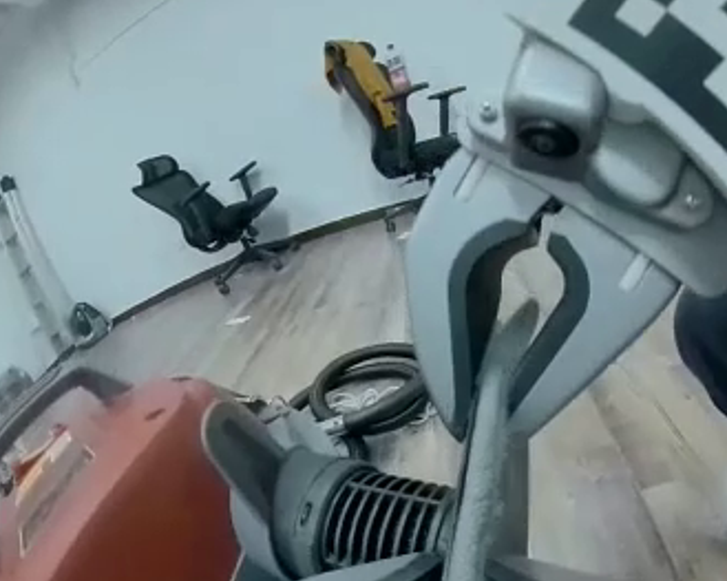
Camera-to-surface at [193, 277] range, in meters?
Around 3.02 m.
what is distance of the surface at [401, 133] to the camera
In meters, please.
Maybe 1.83 m.
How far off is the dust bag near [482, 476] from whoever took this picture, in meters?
Depth: 0.11 m.
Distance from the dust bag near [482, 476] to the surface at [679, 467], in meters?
About 0.53 m apart.
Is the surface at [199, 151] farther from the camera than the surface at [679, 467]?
Yes
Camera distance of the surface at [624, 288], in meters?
It's 0.11 m away.
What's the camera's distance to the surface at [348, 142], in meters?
The depth is 2.42 m.
